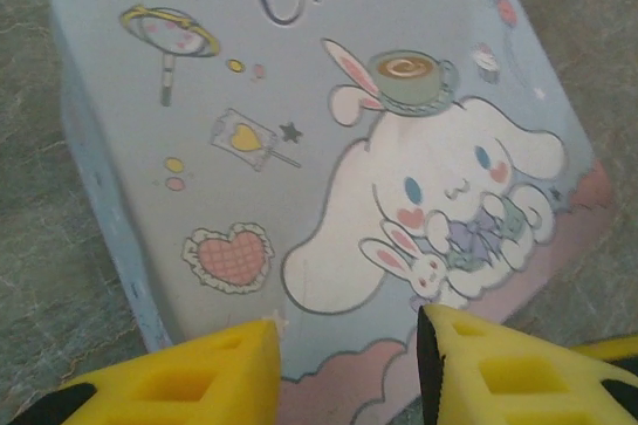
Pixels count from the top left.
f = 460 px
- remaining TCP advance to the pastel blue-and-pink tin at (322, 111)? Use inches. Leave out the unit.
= 1.9
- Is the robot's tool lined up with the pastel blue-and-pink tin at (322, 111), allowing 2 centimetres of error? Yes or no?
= no
